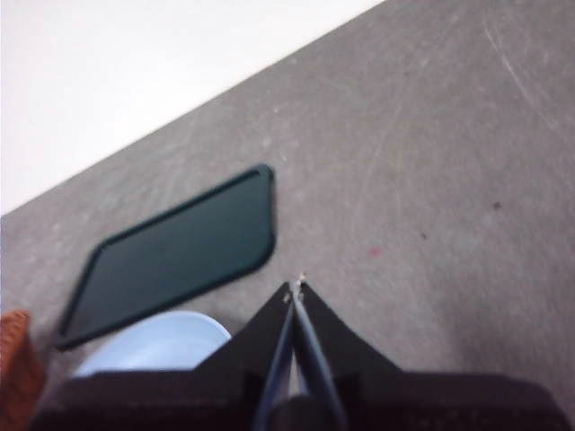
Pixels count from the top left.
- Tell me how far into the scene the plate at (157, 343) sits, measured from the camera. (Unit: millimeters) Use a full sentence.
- The photo places the plate at (157, 343) at a depth of 342 mm.
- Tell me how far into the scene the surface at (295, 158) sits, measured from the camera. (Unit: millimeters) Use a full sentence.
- The photo places the surface at (295, 158) at a depth of 462 mm.
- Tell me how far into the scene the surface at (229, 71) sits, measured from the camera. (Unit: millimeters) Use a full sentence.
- The photo places the surface at (229, 71) at a depth of 752 mm.
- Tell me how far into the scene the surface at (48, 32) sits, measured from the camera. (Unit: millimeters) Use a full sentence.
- The photo places the surface at (48, 32) at a depth of 699 mm.
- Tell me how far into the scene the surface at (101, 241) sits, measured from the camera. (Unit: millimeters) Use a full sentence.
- The photo places the surface at (101, 241) at a depth of 533 mm.
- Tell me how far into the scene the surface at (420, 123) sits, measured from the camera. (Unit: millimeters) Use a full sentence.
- The photo places the surface at (420, 123) at a depth of 391 mm.
